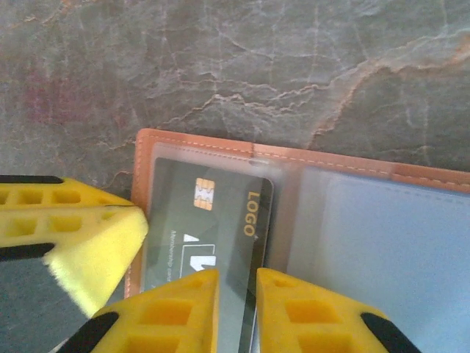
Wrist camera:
For alignment with the dark credit card near (209, 212), the direction of travel is left.
The dark credit card near (209, 212) lies ahead of the gripper tips, along the gripper axis, by 22 mm.
